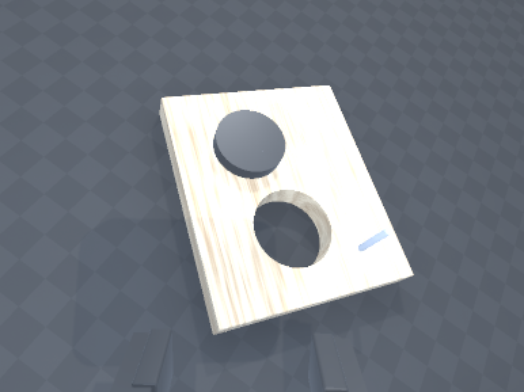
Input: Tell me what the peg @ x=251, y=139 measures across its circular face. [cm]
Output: 4
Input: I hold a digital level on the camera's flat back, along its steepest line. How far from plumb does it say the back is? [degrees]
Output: 60
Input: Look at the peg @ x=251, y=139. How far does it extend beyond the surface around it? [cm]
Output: 1
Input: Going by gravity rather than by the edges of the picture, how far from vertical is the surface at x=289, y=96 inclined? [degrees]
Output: 90
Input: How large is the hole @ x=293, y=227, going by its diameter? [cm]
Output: 5
